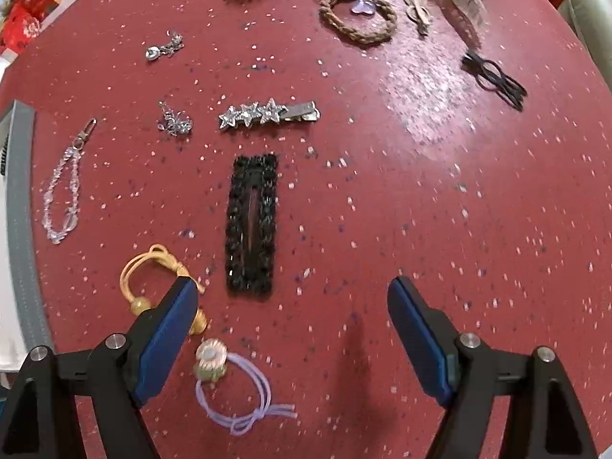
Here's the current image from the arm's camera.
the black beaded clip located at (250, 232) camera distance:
16.6 cm.
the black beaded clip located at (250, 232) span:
7.8 cm.
